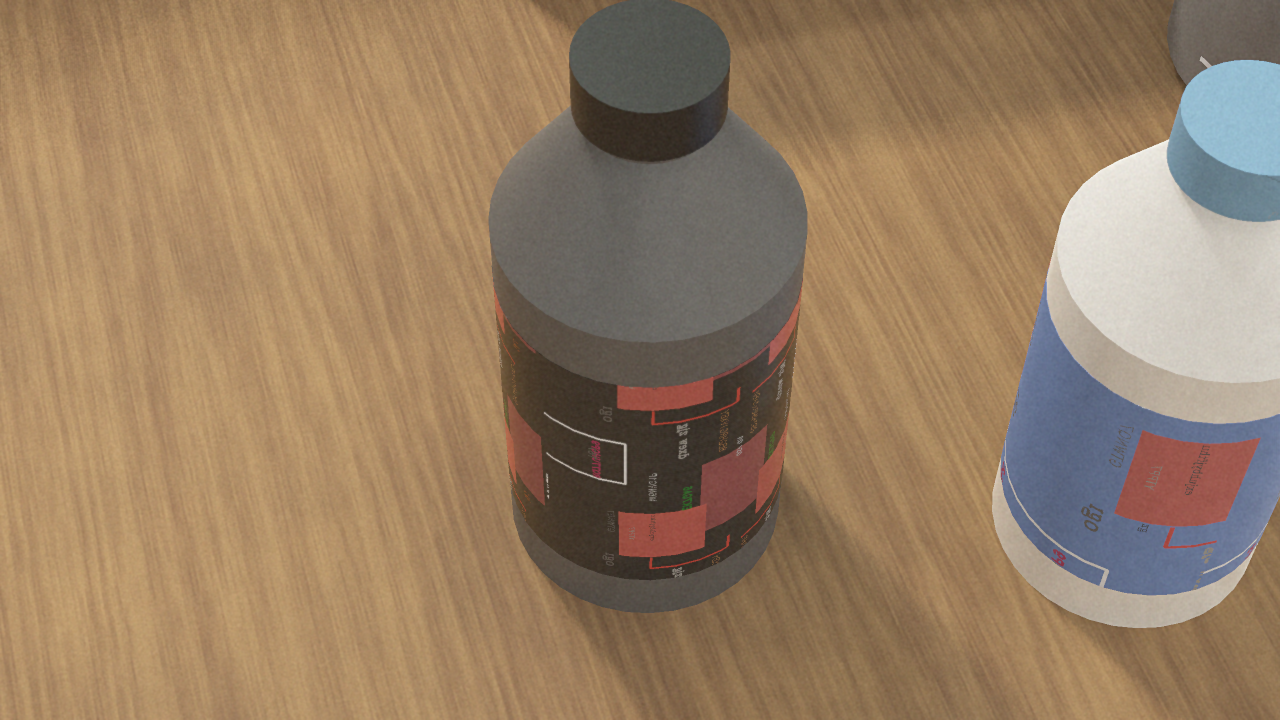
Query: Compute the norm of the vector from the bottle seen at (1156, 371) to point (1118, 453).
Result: 3.0 centimeters
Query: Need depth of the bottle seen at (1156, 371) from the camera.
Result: 40.7 centimeters
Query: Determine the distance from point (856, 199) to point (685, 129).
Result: 18.8 centimeters
